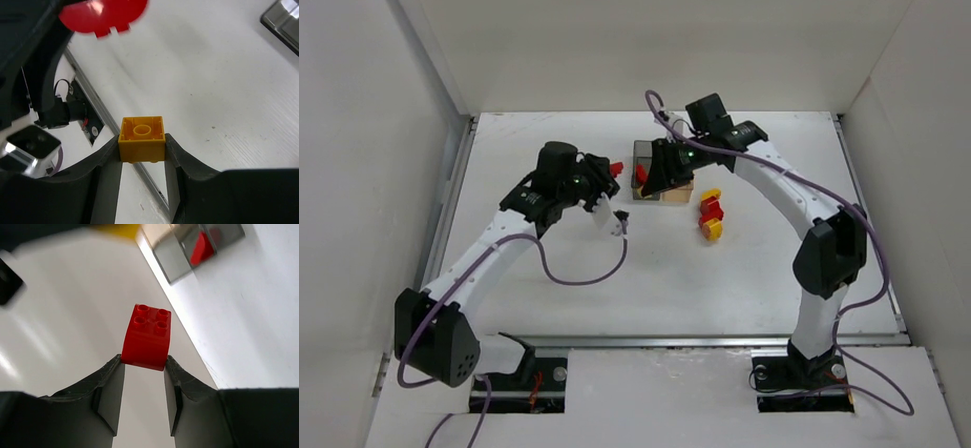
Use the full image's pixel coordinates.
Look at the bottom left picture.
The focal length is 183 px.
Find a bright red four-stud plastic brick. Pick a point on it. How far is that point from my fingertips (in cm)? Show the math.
Where the fingertips would meet: at (143, 358), depth ≈ 14.9 cm
Bright red four-stud plastic brick: at (145, 341), depth ≈ 12.6 cm
Forward = object depth − fingertip depth = 12.6 − 14.9 = -2.3 cm
Right of the fingertips ≈ 0.3 cm
Down from the fingertips ≈ -1.4 cm
Distance = √(forward² + right² + down²) = √((-2.3)² + 0.3² + (-1.4)²) = 2.7 cm
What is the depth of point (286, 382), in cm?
34.6
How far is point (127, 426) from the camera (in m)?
0.539
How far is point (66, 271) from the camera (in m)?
0.502
